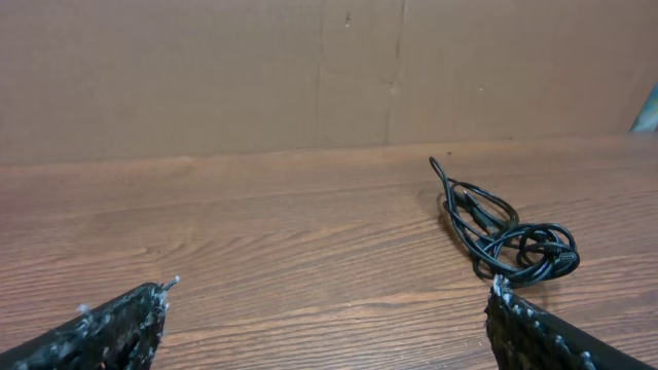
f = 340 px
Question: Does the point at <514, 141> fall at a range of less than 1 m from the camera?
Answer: yes

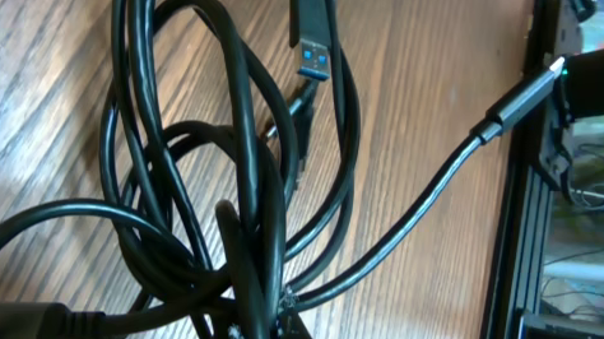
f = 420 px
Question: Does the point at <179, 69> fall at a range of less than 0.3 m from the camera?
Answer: yes

